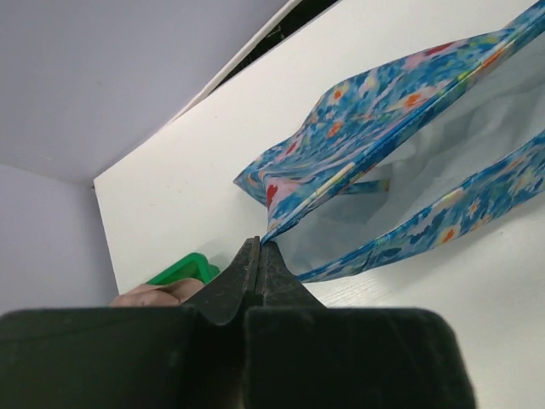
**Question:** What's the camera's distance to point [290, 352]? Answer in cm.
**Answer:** 3.1 cm

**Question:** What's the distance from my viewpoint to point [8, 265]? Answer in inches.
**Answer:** 19.4 in

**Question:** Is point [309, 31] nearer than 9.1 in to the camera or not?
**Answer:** No

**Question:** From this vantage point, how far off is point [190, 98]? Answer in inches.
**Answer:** 25.1 in

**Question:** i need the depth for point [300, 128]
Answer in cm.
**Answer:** 48.7 cm

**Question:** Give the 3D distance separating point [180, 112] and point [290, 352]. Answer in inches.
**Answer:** 26.6 in

